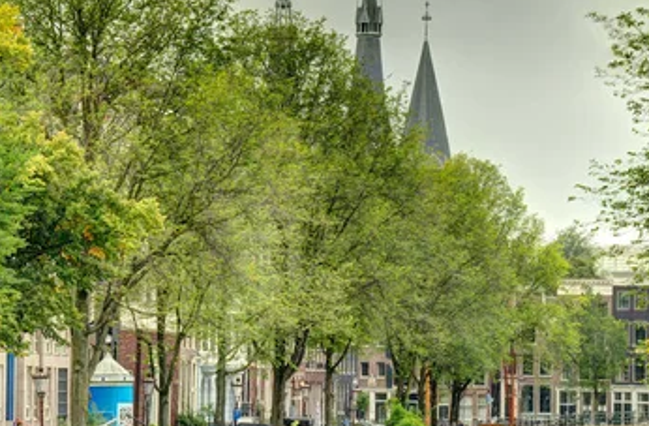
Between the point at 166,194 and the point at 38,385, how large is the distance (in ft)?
23.5

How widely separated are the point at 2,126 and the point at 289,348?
92.8ft

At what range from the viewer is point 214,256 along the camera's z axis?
55.6 meters

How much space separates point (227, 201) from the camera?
56408mm

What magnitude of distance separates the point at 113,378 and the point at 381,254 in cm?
1206

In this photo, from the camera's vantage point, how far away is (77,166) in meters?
51.1

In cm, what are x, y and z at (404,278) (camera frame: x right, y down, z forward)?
(326, 268, 7843)

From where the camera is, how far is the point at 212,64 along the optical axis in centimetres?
5698

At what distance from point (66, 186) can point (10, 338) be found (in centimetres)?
432

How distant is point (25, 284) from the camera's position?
49883mm

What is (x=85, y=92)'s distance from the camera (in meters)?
54.8

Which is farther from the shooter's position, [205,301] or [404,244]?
[404,244]

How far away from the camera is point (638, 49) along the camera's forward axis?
44005mm

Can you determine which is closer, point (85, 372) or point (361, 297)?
point (85, 372)

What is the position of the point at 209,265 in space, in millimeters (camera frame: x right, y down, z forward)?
(-3340, 1520, 55470)

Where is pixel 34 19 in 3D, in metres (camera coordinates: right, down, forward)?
(-8.42, -5.61, 55.48)

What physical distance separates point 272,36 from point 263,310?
41.0 ft

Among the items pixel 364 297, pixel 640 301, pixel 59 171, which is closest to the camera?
pixel 640 301

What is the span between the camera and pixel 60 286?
172 feet

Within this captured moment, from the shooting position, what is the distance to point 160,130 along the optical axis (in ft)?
183

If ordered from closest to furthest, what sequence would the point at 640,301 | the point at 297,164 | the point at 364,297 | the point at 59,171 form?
the point at 640,301 → the point at 59,171 → the point at 297,164 → the point at 364,297

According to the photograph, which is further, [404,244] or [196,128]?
[404,244]

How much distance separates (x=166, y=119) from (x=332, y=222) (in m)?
15.3
